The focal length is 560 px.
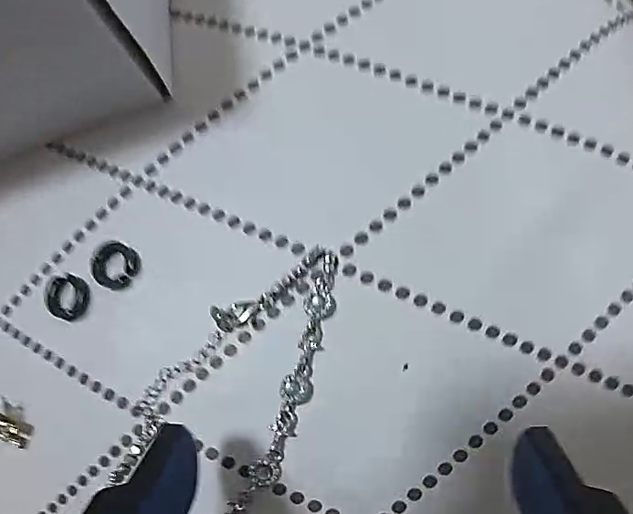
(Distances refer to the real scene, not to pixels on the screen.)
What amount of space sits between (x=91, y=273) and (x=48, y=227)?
0.02m

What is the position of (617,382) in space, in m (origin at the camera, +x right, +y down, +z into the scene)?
(0.073, 0.030, 0.121)

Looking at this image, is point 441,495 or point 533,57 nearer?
point 441,495

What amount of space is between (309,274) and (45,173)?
0.09 meters

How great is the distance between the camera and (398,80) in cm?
15.1

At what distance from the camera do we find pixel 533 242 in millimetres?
133

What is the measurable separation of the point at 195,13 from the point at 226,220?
0.246 ft

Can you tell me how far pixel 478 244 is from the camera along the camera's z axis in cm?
13.6

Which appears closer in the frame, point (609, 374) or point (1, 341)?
point (609, 374)

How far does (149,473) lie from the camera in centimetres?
9.3

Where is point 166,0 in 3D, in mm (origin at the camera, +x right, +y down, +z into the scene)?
(-50, -85, 168)

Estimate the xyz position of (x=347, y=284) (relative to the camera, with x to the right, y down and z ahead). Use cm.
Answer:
(0.8, 0.7, 13.9)

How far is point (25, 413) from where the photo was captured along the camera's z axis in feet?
0.47

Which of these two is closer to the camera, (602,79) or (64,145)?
(602,79)

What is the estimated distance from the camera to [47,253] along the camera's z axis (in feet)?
0.51

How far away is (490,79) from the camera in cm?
14.7

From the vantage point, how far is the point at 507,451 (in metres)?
0.12

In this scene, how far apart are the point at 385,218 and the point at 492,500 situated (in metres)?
0.07

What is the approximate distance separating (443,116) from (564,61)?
0.135 feet

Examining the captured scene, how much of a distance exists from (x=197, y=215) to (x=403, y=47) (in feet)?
0.25

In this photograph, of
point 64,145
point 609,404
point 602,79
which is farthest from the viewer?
point 64,145

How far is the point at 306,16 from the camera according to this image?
0.532 ft

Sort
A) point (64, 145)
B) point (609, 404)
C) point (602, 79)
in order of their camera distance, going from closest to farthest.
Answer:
point (609, 404), point (602, 79), point (64, 145)
